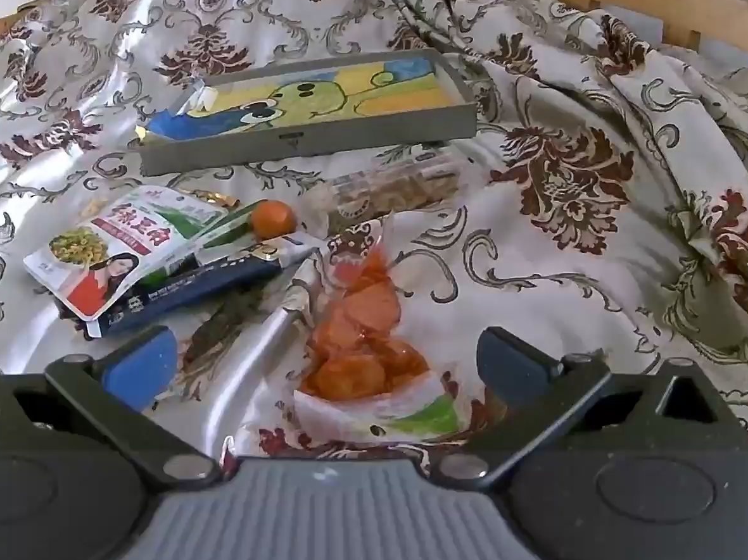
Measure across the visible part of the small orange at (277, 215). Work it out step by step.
True span ≈ 3.7 cm
Endpoints: (249, 224), (294, 211)
Apparent span = sqrt((294 - 249)^2 + (224 - 211)^2) = 47 px
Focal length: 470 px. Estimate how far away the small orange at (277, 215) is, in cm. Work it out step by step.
Distance from the camera = focal length * true span / apparent span = 470 * 3.7 / 47 = 37.0 cm
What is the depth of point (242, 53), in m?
0.73
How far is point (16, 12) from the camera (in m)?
0.97
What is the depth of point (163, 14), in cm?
76.7
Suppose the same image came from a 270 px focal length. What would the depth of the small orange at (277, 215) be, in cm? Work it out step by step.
Distance from the camera = focal length * true span / apparent span = 270 * 3.7 / 47 = 21.3 cm
